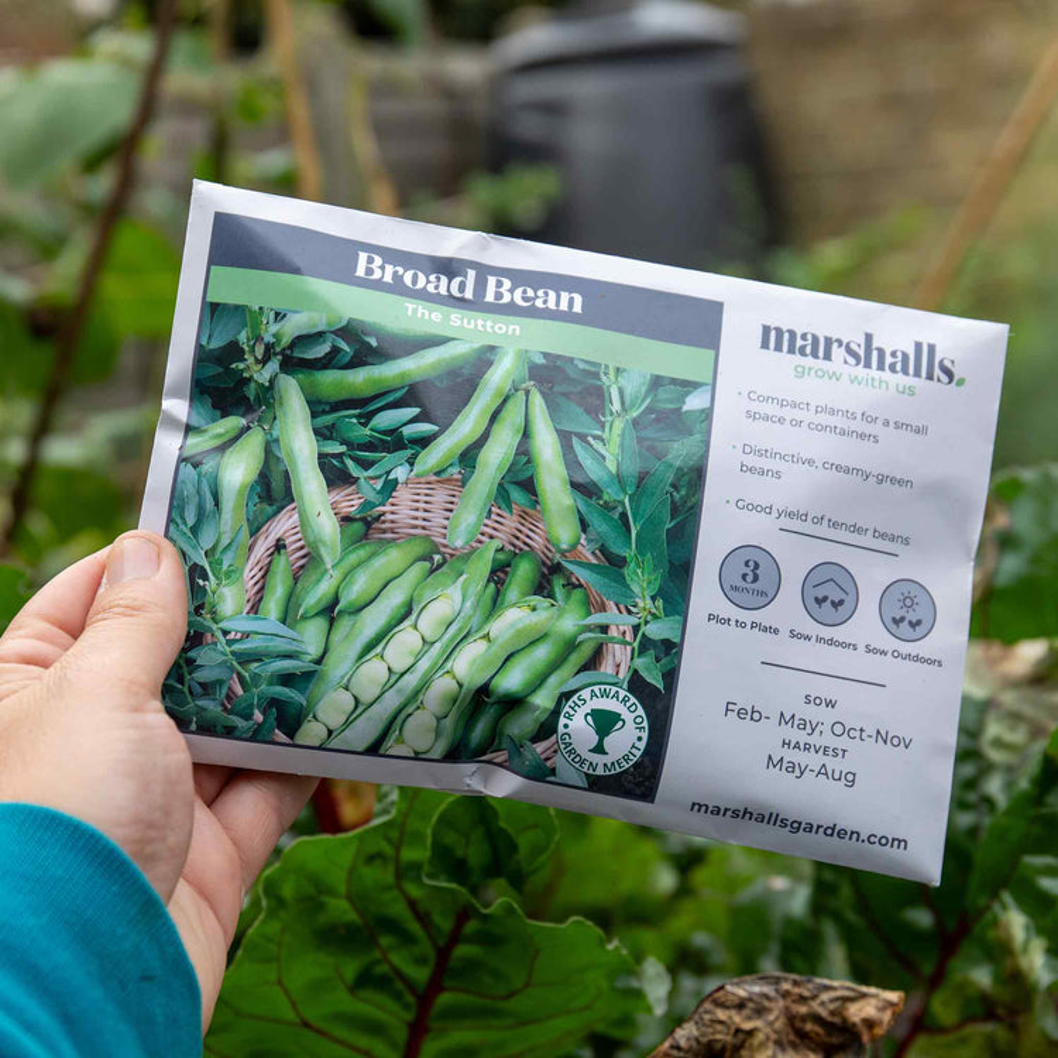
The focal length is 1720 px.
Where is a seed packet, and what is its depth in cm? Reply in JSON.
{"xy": [572, 529], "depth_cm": 33.5}
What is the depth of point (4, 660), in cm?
33.0
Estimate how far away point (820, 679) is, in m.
0.33
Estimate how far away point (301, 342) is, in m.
0.33
